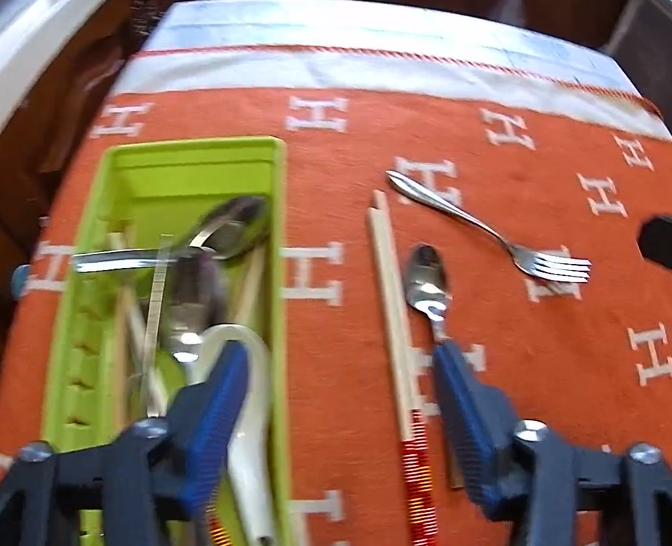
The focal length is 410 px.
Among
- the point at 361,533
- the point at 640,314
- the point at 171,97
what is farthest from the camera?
the point at 171,97

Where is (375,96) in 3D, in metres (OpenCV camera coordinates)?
(0.035, -0.157, 0.341)

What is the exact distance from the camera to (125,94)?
1.059 ft

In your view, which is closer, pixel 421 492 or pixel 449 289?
pixel 421 492

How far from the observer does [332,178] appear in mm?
290

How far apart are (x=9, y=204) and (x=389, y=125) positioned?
0.34 meters

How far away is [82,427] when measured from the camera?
6.86 inches

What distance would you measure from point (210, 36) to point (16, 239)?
29.4 centimetres

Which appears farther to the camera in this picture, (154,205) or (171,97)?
(171,97)

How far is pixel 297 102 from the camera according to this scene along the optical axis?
1.080 feet

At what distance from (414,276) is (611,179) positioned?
247mm

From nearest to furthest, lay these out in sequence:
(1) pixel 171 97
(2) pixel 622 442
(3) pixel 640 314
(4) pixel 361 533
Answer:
(4) pixel 361 533 → (2) pixel 622 442 → (3) pixel 640 314 → (1) pixel 171 97

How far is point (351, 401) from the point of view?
0.22m

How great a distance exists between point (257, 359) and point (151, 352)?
0.200ft

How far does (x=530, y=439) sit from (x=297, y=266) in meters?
0.20

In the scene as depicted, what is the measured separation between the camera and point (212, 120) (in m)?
0.31

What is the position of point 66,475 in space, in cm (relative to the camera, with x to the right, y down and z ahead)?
(-5.5, 4.3, 6.3)

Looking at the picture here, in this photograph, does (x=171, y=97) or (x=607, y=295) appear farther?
(x=171, y=97)

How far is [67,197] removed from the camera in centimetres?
26.4

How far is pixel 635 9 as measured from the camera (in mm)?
692

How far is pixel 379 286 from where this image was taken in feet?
0.82

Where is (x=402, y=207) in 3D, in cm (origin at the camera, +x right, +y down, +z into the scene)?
(4.7, -4.5, 28.2)

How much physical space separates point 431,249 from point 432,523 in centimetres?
16.5
